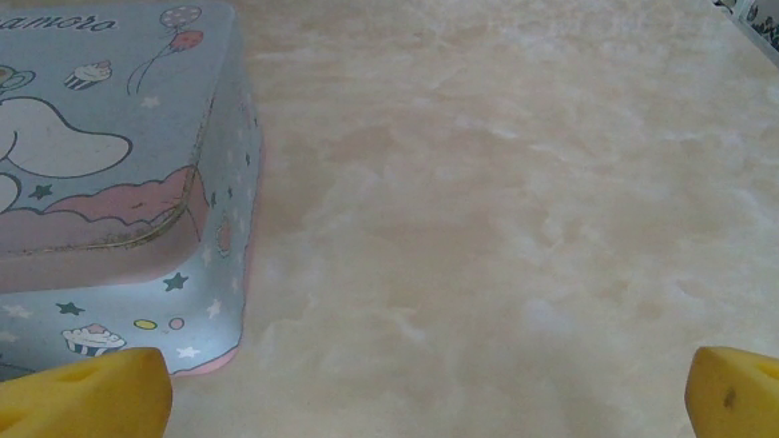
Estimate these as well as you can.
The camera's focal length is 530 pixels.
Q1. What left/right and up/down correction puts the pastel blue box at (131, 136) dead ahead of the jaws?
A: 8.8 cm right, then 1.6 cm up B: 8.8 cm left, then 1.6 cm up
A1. B

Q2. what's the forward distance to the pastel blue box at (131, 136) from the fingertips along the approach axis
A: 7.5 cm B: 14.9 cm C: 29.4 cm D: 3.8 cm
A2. A

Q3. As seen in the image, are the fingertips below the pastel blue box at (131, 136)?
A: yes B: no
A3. A

